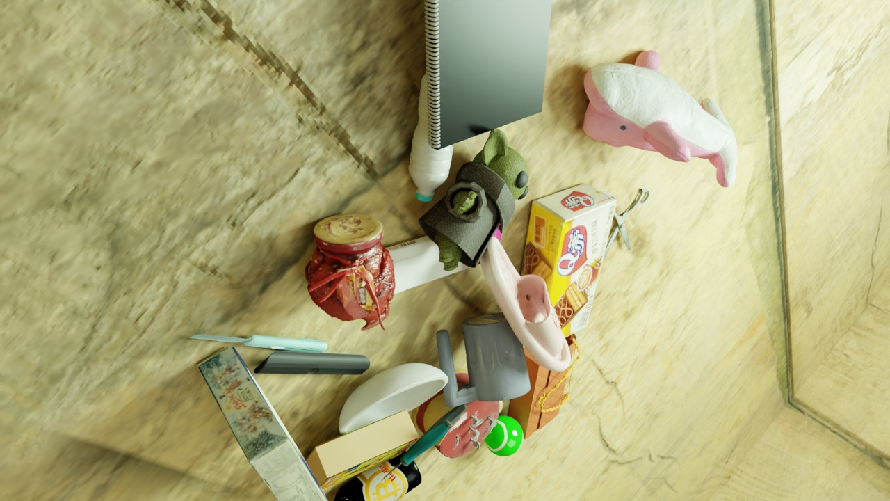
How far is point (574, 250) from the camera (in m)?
0.895
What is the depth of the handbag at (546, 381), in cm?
108.2
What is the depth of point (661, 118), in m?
0.780
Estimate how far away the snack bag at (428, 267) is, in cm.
78.5
